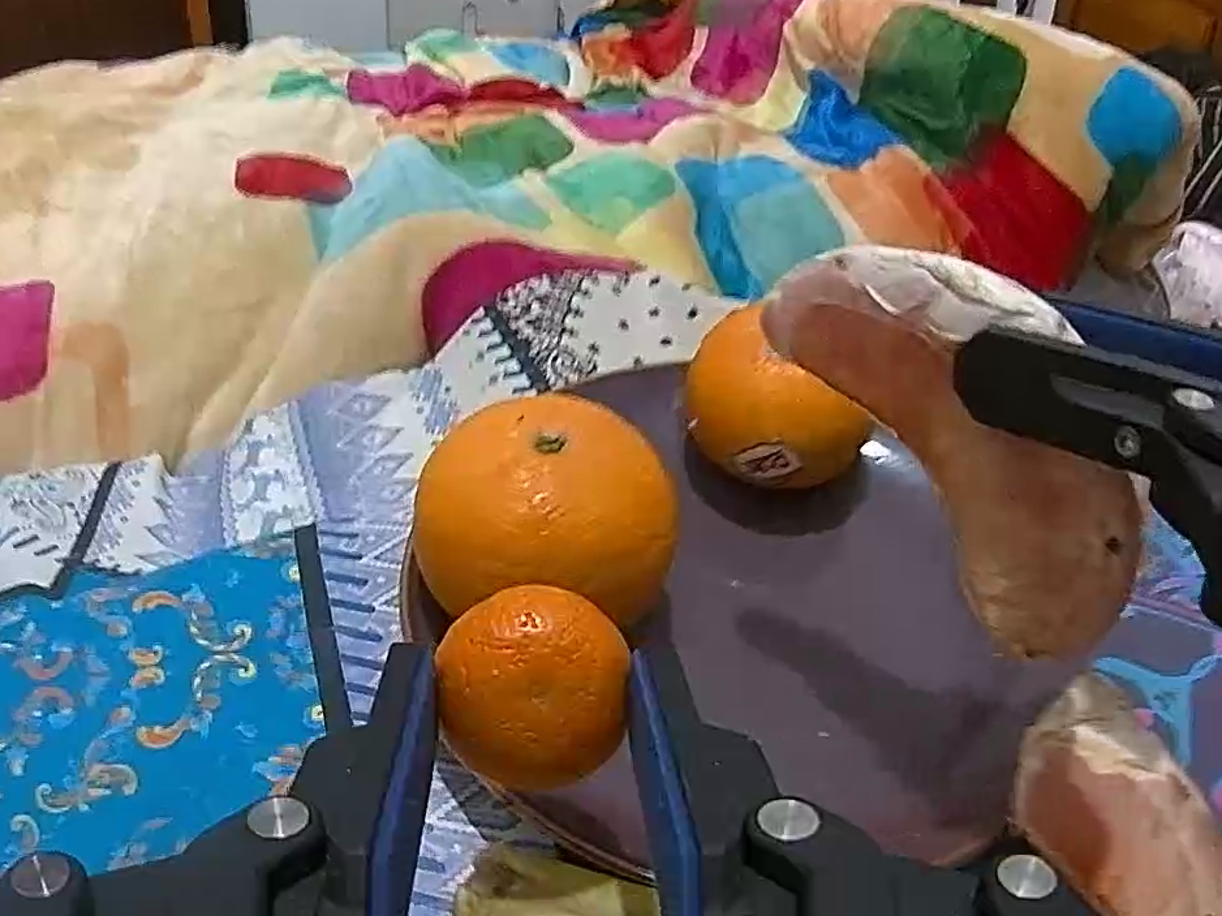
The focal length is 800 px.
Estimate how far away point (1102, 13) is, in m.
1.004
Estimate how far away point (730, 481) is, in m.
0.255
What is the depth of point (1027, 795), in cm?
13.5
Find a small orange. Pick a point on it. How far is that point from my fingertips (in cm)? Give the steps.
Where the fingertips would meet: pixel (535, 673), depth ≈ 13.1 cm
Small orange: pixel (530, 669), depth ≈ 11.8 cm
Forward = object depth - fingertip depth = 11.8 - 13.1 = -1.3 cm
Right of the fingertips ≈ -0.1 cm
Down from the fingertips ≈ -0.4 cm
Total distance = √(forward² + right² + down²) = √((-1.3)² + (-0.1)² + (-0.4)²) = 1.4 cm
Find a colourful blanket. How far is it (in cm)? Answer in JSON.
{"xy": [67, 262], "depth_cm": 42.4}
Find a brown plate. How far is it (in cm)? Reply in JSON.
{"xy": [820, 622], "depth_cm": 21.5}
